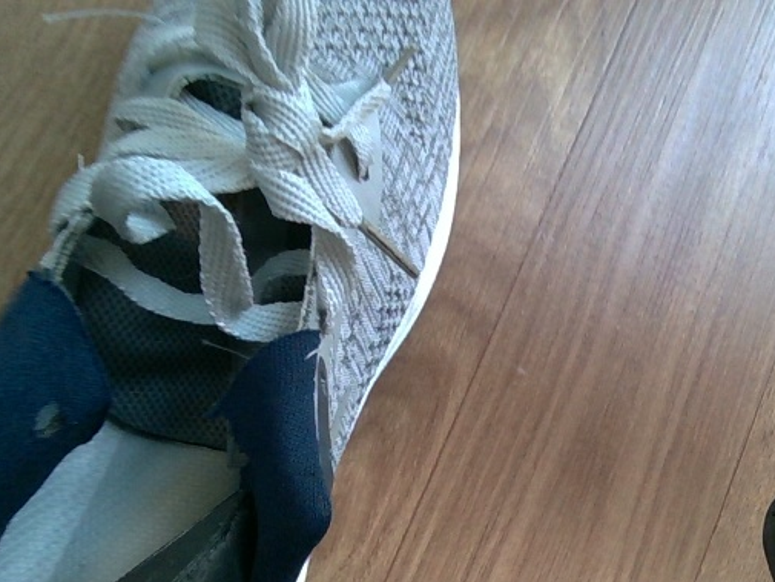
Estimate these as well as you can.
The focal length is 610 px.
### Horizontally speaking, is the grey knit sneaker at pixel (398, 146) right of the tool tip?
no

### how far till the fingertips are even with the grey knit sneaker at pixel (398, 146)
about 7.4 cm

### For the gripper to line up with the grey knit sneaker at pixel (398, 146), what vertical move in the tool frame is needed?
4.5 cm up

